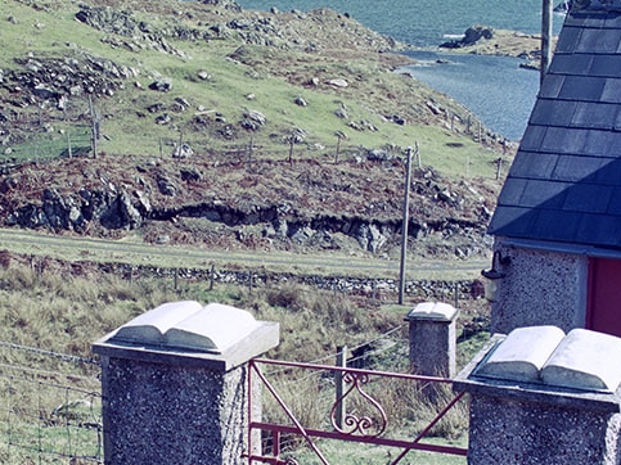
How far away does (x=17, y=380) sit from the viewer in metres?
14.2

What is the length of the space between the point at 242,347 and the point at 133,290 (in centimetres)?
2127

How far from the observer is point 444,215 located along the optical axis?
4000 cm

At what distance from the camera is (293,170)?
141 feet

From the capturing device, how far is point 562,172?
12.8m

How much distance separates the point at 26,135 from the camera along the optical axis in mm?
44713

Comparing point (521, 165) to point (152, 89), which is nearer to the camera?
point (521, 165)

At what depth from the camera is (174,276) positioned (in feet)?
96.5

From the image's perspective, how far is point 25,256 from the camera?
29442mm

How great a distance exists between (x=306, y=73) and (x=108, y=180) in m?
27.6

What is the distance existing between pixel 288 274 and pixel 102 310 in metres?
7.85

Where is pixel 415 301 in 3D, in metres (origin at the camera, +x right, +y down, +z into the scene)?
(2.61, 1.73, 29.53)

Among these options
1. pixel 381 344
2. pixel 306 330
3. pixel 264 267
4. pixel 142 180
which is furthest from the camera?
pixel 142 180

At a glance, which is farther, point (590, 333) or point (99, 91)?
point (99, 91)

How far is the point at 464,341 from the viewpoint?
65.4 feet

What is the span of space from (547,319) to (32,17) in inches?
1983

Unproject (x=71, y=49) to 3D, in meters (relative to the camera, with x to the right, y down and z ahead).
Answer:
(-10.71, -8.20, 52.21)

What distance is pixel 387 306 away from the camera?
28.2 m

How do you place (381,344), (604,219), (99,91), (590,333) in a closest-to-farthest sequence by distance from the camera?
(590,333)
(604,219)
(381,344)
(99,91)

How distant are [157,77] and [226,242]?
60.5ft

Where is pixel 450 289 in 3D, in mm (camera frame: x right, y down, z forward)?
(3628, 1508, 30960)

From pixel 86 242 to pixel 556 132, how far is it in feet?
76.6

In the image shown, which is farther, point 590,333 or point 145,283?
point 145,283
